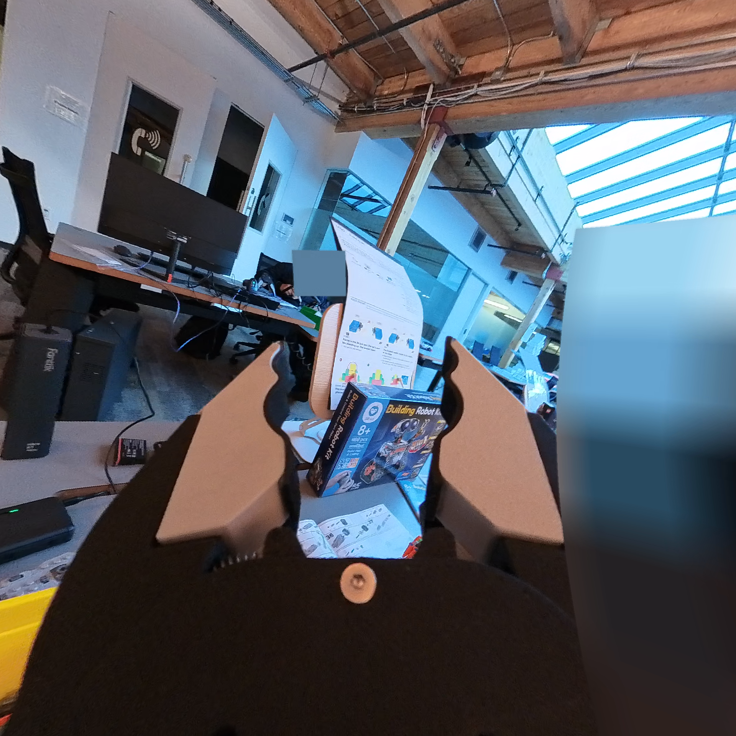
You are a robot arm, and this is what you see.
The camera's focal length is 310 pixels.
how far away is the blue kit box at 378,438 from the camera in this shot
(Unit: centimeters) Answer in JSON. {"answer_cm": 61.2}
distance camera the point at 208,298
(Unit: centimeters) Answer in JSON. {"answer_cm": 152.5}
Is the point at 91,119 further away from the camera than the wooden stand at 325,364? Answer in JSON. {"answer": true}
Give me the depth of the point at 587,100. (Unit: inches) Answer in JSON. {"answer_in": 87.9}
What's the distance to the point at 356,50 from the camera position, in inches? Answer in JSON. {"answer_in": 138.6}
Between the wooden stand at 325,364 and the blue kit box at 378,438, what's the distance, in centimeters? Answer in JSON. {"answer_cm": 18.0}
